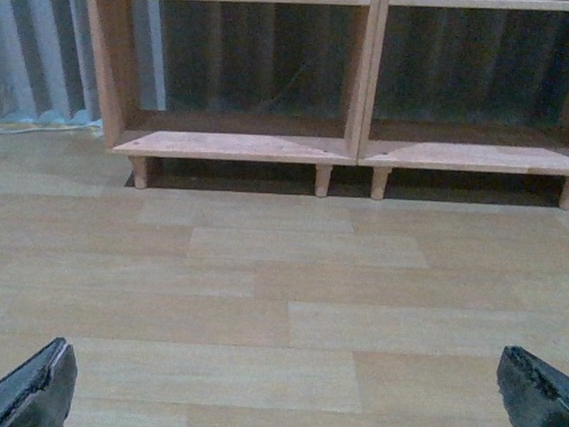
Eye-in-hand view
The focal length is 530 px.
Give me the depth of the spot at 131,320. Approximately 87.5 cm.
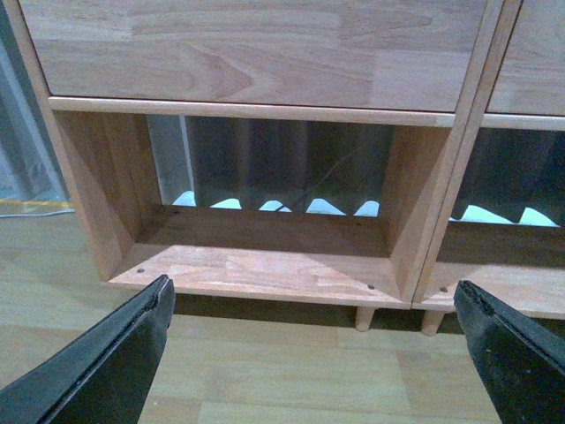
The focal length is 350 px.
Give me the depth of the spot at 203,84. Approximately 44.9 cm.
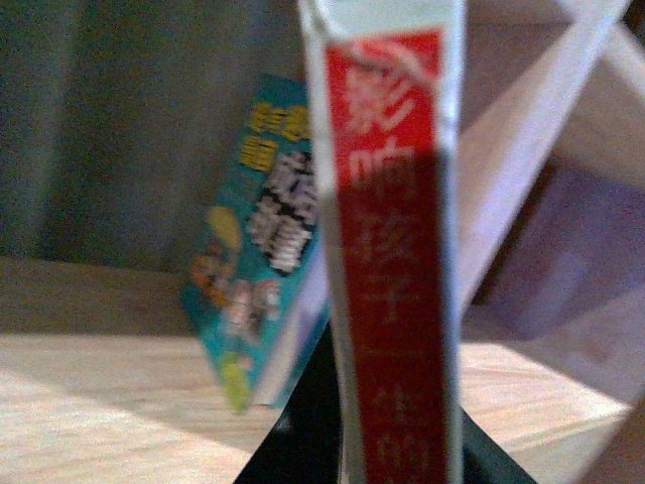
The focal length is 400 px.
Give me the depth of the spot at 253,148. Approximately 33.9 cm.
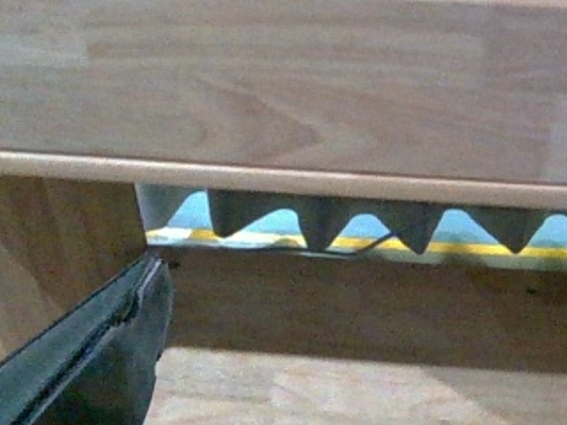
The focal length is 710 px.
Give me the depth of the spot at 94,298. Approximately 9.4 cm.
